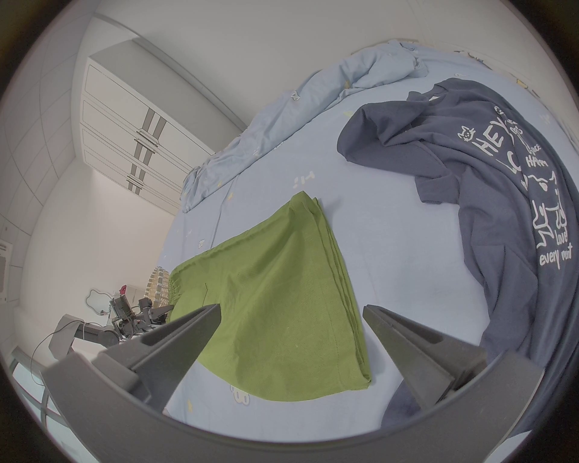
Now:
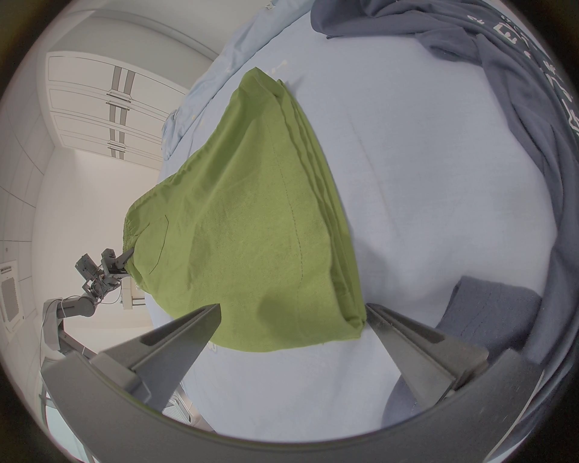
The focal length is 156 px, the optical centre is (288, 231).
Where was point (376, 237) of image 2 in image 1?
[377, 331]
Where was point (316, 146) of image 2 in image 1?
[344, 271]
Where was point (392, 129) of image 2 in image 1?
[391, 267]
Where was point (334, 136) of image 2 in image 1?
[355, 265]
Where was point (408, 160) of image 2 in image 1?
[397, 289]
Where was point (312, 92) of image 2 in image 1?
[339, 221]
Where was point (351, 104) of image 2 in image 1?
[367, 242]
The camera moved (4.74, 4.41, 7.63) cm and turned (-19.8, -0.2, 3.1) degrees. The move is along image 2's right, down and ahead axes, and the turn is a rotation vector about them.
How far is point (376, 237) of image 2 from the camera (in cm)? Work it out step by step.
In image 1: (377, 331)
Lens distortion: too large to triangulate
Estimated depth: about 7.7 cm
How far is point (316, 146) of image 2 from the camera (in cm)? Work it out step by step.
In image 1: (344, 271)
Lens distortion: too large to triangulate
Estimated depth: about 10.5 cm
